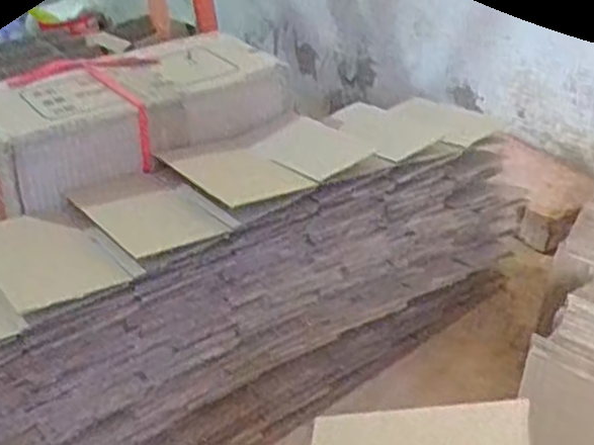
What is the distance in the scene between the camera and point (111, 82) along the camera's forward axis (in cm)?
67.1

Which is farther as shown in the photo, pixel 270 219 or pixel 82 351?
pixel 270 219

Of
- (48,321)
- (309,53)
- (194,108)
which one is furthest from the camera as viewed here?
(309,53)

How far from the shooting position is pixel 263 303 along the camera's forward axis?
61.7 centimetres

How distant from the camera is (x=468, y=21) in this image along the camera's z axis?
1046mm

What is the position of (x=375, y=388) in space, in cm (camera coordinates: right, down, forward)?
(7.8, 16.4, 74.9)

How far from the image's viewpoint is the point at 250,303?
0.607 meters

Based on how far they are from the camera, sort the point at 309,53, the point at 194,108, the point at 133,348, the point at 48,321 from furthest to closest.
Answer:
1. the point at 309,53
2. the point at 194,108
3. the point at 133,348
4. the point at 48,321

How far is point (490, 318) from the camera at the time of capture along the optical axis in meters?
0.825

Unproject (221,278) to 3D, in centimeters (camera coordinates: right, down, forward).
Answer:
(-5.8, 4.3, 57.6)

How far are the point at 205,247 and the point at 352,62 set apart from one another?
74.4 cm

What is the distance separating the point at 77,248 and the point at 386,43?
679 millimetres

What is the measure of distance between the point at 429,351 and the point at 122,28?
1.325 m

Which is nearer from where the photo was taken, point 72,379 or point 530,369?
point 72,379

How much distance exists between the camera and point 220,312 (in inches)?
23.18

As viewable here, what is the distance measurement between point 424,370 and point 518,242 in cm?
22.7

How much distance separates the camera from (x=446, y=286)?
765mm

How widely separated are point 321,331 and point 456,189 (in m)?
0.183

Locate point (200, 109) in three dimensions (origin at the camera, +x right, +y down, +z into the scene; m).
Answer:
(-0.087, -0.102, 0.682)

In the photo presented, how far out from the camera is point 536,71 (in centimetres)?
100.2

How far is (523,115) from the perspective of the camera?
1.038 metres

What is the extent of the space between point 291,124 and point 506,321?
1.077 feet
